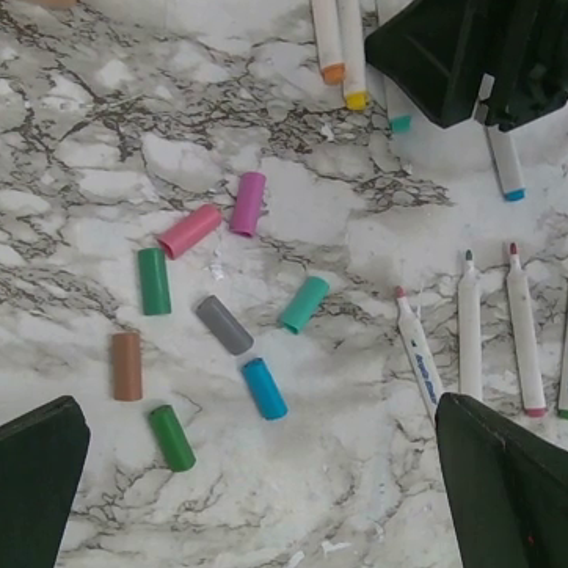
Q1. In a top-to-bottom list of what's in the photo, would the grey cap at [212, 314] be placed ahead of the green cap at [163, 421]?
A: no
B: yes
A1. B: yes

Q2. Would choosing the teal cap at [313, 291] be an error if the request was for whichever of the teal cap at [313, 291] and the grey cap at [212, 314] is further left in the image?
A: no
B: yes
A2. B: yes

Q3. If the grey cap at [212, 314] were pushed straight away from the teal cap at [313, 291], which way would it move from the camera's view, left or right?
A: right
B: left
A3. B: left

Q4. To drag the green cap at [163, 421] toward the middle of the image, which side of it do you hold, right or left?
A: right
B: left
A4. A: right

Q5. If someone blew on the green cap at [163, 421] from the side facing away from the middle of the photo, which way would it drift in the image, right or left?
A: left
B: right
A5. B: right

